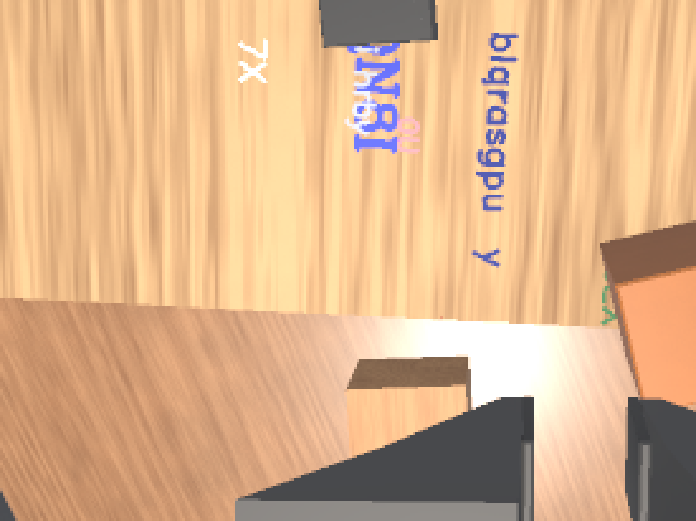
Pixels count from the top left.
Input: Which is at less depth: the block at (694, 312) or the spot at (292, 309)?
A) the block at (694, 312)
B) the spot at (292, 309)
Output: A)
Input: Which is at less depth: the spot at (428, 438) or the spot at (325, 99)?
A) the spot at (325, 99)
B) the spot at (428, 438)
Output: B)
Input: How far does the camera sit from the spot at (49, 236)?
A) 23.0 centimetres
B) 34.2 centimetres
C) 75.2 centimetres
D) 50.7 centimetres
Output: D)
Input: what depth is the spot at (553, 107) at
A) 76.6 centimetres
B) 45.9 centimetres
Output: B)
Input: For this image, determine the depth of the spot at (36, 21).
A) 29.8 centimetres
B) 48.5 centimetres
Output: B)
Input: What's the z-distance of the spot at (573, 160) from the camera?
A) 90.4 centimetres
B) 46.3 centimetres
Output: B)
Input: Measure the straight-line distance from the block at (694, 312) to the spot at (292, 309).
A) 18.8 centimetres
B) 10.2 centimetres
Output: A)
